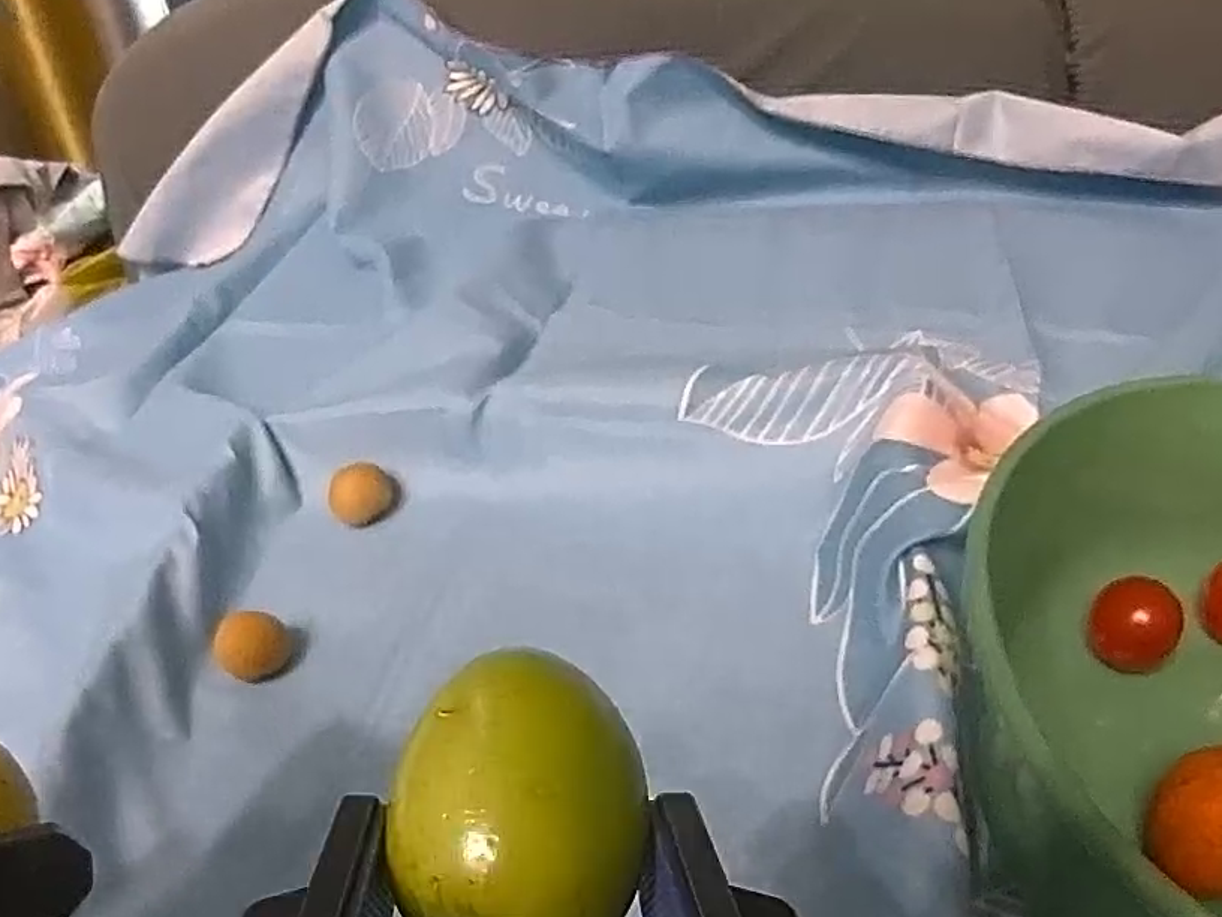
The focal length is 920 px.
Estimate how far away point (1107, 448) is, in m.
0.23
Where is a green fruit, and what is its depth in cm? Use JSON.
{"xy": [518, 796], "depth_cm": 10.1}
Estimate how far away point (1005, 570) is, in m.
0.23
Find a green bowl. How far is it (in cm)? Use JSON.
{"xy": [1108, 471], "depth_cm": 23.9}
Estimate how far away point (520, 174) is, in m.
0.59
